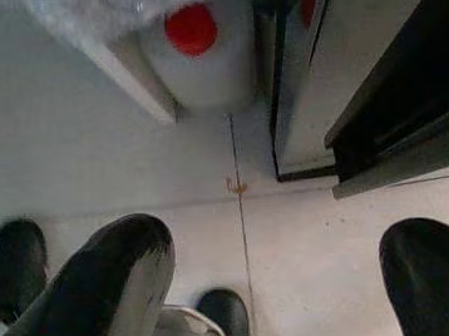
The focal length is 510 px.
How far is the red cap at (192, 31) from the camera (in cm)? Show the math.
Physical span ≈ 4.1 cm
Opposite edges: (169, 43), (215, 20)
Span in the image = √((215 - 169)² + (43 - 20)²) = 51 px
Distance = focal length × physical span / span in the image = 510 × 4.1 / 51 = 41.0 cm
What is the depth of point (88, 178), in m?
0.64
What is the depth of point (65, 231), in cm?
63.9
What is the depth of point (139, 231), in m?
0.09
